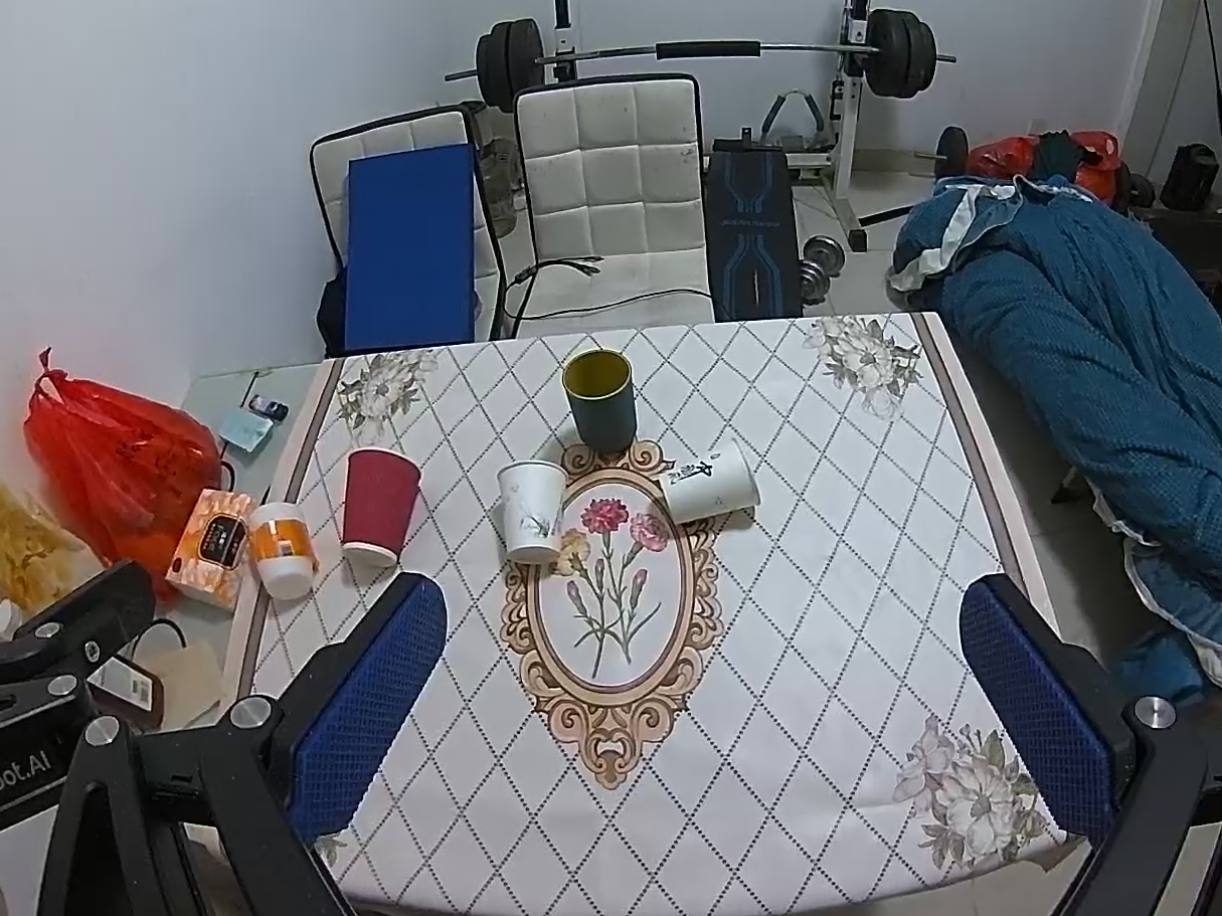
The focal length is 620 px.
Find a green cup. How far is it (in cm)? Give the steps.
Pixel: (597, 382)
Edge pixels: (594, 350), (606, 456)
Size in the image = √((606 - 594)² + (456 - 350)²) = 107 px
Actual size ≈ 12.2 cm
Depth = focal length × actual size / size in the image = 620 × 12.2 / 107 = 70.7 cm
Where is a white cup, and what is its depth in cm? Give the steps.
Pixel: (531, 487)
Edge pixels: (533, 461), (533, 564)
Size in the image = 564 - 461 = 103 px
Actual size ≈ 10.7 cm
Depth = focal length × actual size / size in the image = 620 × 10.7 / 103 = 64.4 cm
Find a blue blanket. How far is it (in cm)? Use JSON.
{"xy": [1146, 382], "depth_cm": 121.2}
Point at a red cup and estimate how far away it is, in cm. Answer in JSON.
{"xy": [380, 491], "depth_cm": 60.8}
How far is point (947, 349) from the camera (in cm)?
82.3
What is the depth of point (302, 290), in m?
1.206
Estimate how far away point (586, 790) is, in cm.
47.4
